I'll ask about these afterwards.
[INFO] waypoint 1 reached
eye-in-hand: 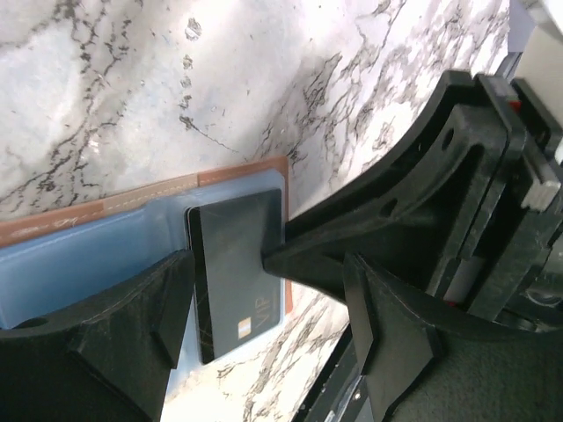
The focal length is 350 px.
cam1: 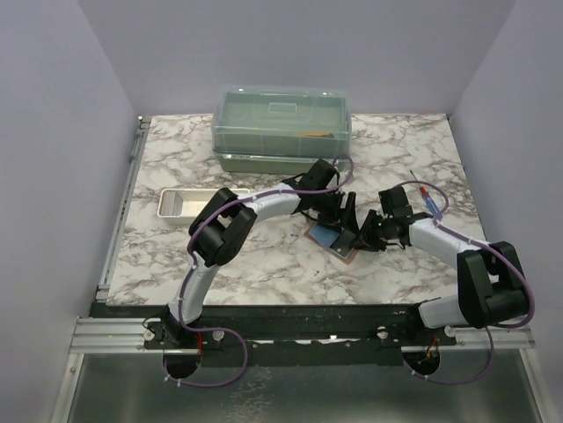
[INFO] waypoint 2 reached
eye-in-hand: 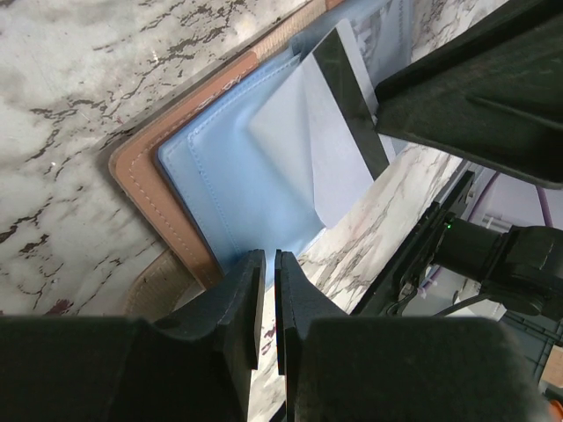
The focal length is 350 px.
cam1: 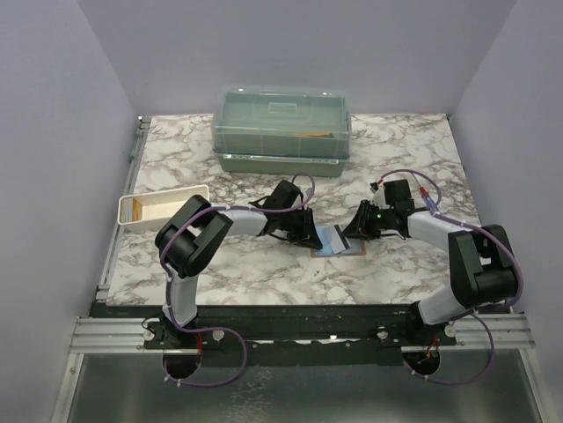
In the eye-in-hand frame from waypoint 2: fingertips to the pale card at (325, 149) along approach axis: 36 mm
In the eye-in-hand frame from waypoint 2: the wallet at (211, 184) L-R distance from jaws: 16 mm to the left
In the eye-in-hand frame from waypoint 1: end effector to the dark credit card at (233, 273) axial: 8 mm
